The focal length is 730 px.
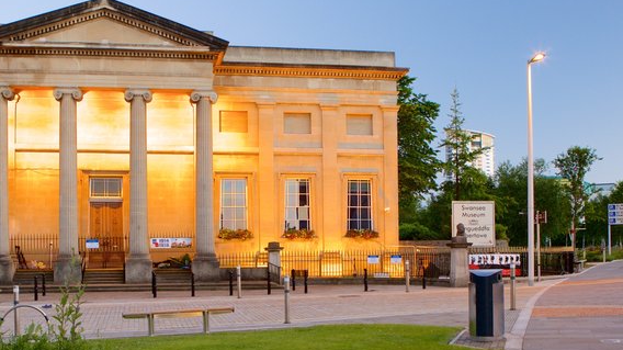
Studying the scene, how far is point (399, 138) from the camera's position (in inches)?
1915

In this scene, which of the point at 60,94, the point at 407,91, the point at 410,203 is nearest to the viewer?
the point at 60,94

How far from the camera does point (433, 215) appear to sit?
61.7 metres

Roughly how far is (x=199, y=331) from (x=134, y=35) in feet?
61.2

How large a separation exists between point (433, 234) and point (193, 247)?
1071 inches

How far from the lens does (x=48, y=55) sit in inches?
1158

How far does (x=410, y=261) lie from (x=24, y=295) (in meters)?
17.4

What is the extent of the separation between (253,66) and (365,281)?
1156 cm

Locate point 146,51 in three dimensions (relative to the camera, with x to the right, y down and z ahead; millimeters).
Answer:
(-6866, -5147, 30233)

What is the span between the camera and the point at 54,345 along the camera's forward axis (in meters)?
6.00

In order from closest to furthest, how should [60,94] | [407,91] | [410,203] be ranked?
1. [60,94]
2. [407,91]
3. [410,203]

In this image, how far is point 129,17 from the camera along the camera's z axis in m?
30.2

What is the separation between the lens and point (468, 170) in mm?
54737

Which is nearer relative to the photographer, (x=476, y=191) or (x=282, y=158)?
(x=282, y=158)

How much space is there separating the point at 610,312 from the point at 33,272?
21.5 meters

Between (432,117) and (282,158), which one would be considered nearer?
(282,158)

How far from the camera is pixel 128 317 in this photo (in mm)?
13352

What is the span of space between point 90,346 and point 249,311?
14.2 m

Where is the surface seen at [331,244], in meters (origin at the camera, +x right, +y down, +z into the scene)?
(0.94, 3.23, 33.98)

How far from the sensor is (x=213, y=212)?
32524mm

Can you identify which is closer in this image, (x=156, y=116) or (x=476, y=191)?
(x=156, y=116)

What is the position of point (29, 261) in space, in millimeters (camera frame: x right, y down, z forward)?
(-12285, 3768, 31137)

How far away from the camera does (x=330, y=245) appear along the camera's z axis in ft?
111
